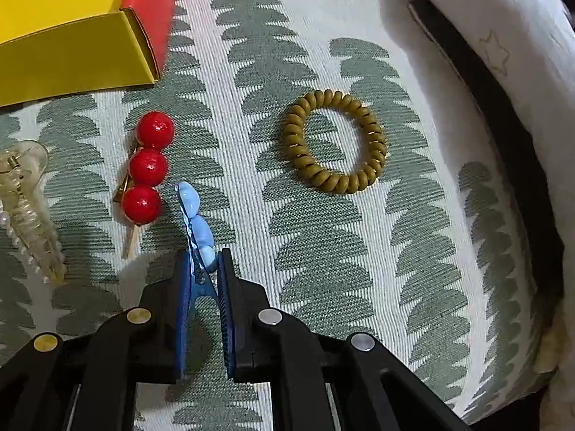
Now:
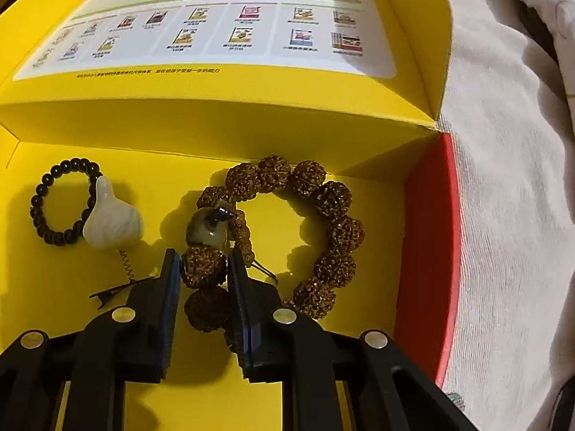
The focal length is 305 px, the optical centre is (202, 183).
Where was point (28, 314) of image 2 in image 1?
out of view
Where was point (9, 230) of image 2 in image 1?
out of view
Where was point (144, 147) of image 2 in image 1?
out of view
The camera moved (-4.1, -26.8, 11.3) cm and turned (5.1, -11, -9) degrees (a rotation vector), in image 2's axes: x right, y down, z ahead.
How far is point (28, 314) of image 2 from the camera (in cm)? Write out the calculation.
Same point in image 1: out of view, so can't triangulate
Depth by eye ≈ 17.3 cm
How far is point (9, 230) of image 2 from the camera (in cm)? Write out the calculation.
Same point in image 1: out of view, so can't triangulate
Depth by eye ≈ 21.1 cm
